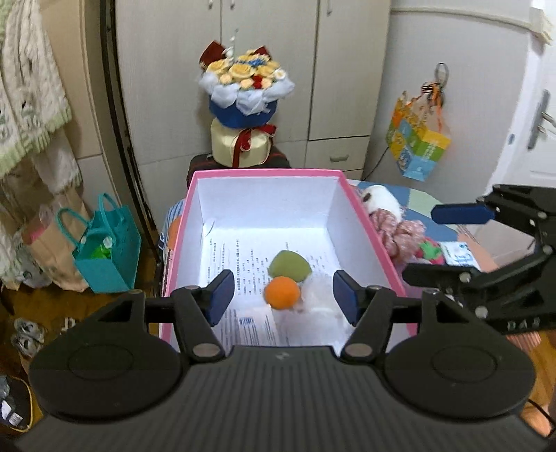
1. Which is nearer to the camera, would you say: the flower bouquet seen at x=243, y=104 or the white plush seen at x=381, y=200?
The white plush.
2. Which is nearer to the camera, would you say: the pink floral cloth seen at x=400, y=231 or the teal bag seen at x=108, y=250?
The pink floral cloth.
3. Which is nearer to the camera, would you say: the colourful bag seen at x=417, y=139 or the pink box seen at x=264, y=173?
The pink box.
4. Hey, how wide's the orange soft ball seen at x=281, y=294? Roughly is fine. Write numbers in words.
Four centimetres.
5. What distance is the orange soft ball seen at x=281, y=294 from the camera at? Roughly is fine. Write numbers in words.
Twenty-eight centimetres.
